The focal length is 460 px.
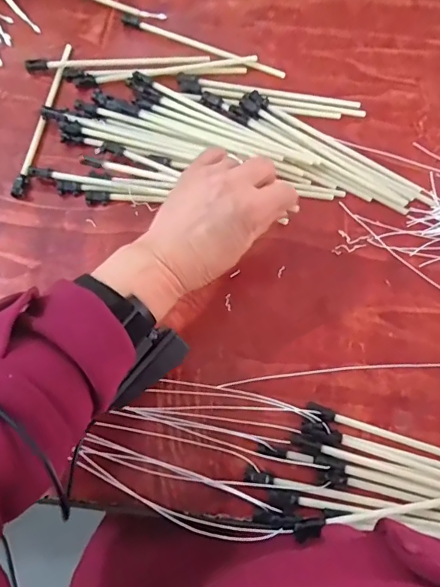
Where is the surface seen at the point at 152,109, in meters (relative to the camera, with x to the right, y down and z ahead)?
(-0.070, -0.190, 0.469)

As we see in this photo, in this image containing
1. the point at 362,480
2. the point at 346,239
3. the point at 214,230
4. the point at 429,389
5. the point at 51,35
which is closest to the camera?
the point at 214,230

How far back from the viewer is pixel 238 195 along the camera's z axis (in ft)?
1.015

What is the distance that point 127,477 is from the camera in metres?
0.359

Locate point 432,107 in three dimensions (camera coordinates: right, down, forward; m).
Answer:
(0.228, -0.199, 0.486)

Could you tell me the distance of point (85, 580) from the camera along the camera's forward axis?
1.318 ft

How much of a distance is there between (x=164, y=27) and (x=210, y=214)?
1.084 ft

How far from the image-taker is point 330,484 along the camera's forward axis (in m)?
0.357

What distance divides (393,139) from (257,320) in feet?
0.820

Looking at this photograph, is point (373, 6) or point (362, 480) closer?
point (362, 480)

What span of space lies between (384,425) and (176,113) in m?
0.356

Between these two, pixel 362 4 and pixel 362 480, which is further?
pixel 362 4

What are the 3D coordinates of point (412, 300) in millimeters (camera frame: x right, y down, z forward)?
(178, 7, 419)

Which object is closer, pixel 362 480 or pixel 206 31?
pixel 362 480

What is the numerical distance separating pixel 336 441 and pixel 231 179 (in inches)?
8.51

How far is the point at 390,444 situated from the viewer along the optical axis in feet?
1.209

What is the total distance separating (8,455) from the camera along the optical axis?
9.06 inches

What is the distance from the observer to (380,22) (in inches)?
20.87

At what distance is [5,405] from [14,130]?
0.342 m

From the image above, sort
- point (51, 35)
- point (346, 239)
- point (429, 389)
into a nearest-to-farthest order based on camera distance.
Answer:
point (429, 389) → point (346, 239) → point (51, 35)

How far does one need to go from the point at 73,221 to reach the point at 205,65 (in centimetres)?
23.1

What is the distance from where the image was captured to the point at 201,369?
39.1cm

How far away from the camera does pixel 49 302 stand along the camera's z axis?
0.275 metres
